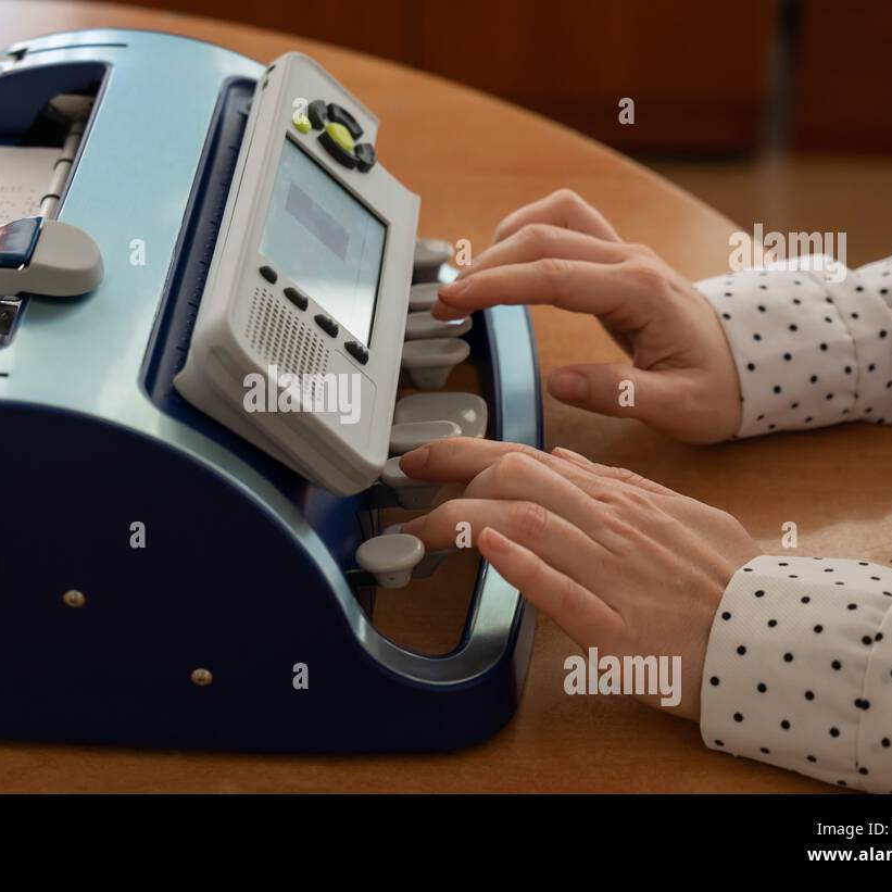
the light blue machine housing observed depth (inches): 35.9
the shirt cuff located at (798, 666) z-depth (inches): 38.6
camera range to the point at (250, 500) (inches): 36.1
